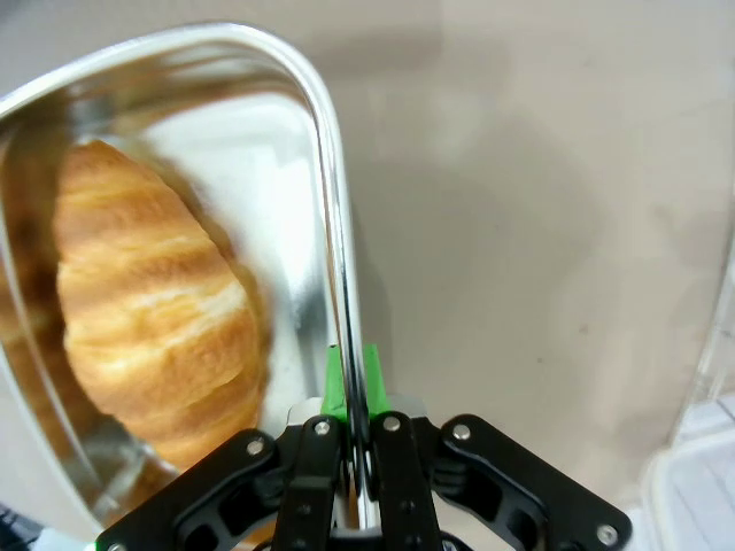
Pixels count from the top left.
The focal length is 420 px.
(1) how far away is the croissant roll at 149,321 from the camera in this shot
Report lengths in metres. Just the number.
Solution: 0.143
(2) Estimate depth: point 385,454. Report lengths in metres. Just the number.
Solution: 0.095
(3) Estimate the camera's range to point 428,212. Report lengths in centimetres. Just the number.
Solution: 17.3
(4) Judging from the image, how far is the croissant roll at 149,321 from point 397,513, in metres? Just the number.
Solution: 0.115
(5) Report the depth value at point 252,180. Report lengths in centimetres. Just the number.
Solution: 16.0
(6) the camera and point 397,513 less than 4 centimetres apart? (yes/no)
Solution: No.
